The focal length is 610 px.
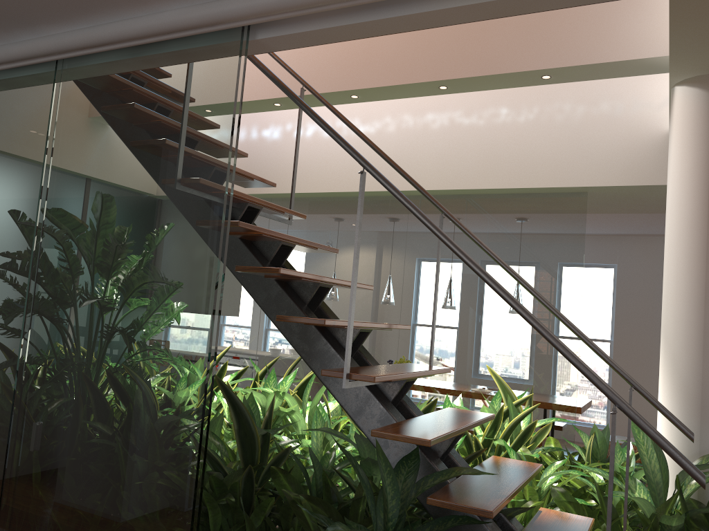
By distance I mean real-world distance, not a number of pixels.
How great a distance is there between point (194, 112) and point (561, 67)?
1948mm

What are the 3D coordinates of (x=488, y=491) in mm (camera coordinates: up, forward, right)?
(-715, 1943, 424)

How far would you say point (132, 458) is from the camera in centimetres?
203

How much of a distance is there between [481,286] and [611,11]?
180 cm

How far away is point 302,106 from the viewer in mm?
2153

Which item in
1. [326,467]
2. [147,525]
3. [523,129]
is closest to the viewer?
[147,525]

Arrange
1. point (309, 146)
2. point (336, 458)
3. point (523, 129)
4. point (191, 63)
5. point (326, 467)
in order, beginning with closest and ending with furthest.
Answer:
point (191, 63) → point (326, 467) → point (336, 458) → point (523, 129) → point (309, 146)

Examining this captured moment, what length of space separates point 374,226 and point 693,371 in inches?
94.0

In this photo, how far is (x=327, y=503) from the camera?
86.3 inches

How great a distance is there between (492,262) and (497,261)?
4.98 feet

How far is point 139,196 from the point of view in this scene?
2.15 metres

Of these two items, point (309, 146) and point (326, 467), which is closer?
point (326, 467)

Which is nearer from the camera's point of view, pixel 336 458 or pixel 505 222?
pixel 336 458

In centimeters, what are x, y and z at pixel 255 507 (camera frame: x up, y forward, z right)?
(-91, 232, -38)

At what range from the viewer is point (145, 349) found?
206 cm

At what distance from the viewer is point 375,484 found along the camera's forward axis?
2565 millimetres

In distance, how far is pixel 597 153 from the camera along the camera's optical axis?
3.70 meters

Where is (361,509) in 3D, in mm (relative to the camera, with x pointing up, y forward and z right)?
(-914, 2293, 27)

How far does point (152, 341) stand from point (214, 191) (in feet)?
1.79

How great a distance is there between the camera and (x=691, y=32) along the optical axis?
2.39 m

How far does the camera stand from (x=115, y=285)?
7.07ft

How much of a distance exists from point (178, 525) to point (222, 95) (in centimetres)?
138

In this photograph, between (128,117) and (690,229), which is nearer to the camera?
(128,117)
